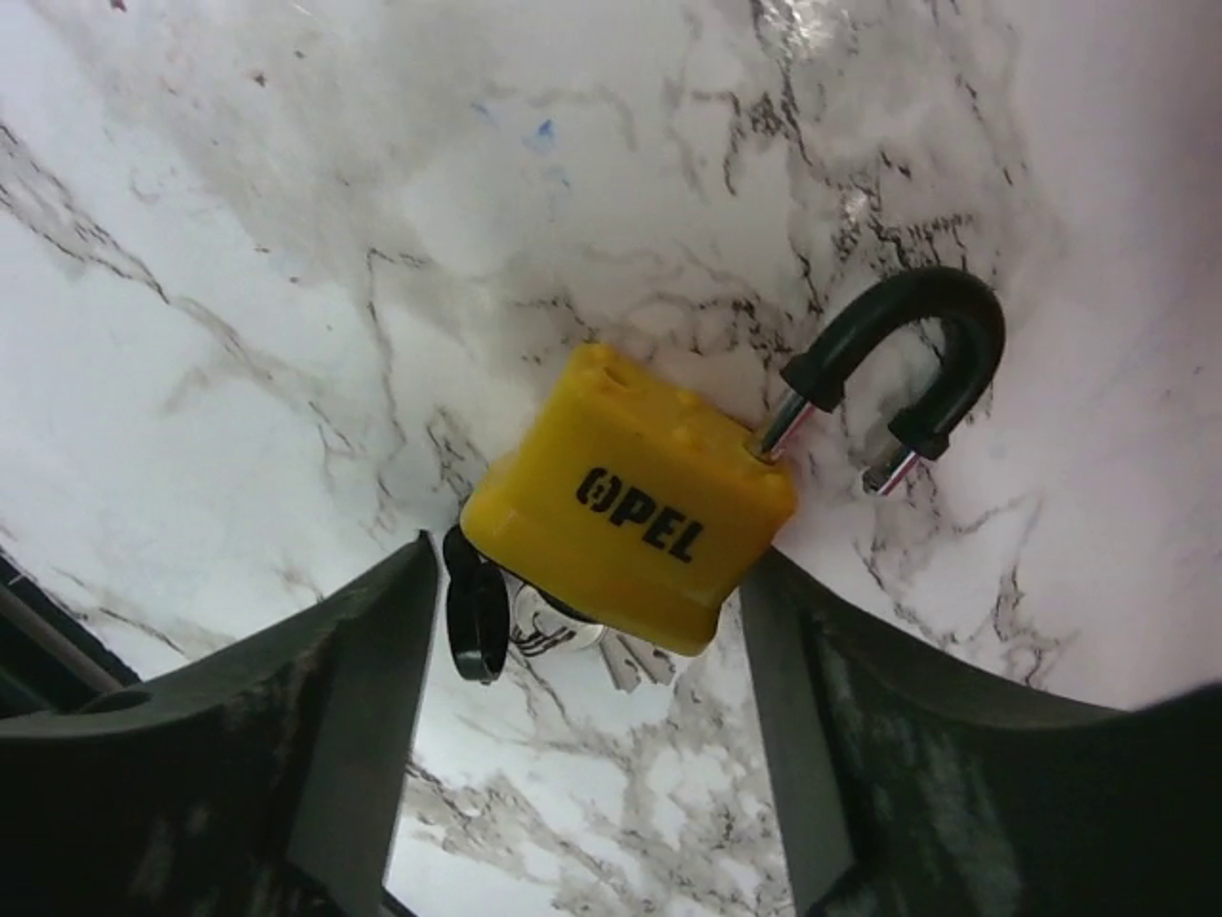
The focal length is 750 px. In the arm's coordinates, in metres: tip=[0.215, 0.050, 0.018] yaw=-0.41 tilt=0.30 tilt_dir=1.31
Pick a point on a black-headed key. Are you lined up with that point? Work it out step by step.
Black-headed key: at (476, 608)
Going straight down, the gripper lands at: (588, 533)
Gap right in the image ≈ -0.021 m
Gap up in the image ≈ -0.008 m
Image right, in the arm's axes = (cos(yaw), sin(yaw)) = (cos(-0.41), sin(-0.41)) = (0.917, -0.399)
Image up, in the arm's axes = (-sin(yaw), cos(yaw)) = (0.399, 0.917)
Move = gap right × image right + gap up × image up = -0.021 × (0.917, -0.399) + (-0.008) × (0.399, 0.917) = (-0.022, 0.001) m
New position = tip + move = (0.215, 0.050) + (-0.022, 0.001) = (0.193, 0.051) m
Length of the move = √((-0.022)² + 0.001²) = 0.022 m
Lined up (within 0.02 m)? 0.022 ≥ 0.02, so no
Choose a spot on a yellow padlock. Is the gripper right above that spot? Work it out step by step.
Yellow padlock: at (623, 505)
Going straight down, the gripper lands at: (588, 533)
Gap right in the image ≈ 0.009 m
Gap up in the image ≈ 0.026 m
Image right, in the arm's axes = (cos(yaw), sin(yaw)) = (cos(-0.41), sin(-0.41)) = (0.917, -0.399)
Image up, in the arm's axes = (-sin(yaw), cos(yaw)) = (0.399, 0.917)
Move = gap right × image right + gap up × image up = 0.009 × (0.917, -0.399) + 0.026 × (0.399, 0.917) = (0.019, 0.020) m
New position = tip + move = (0.215, 0.050) + (0.019, 0.020) = (0.234, 0.070) m
Length of the move = √(0.019² + 0.020²) = 0.028 m
Lined up (within 0.02 m)? 0.028 ≥ 0.02, so no
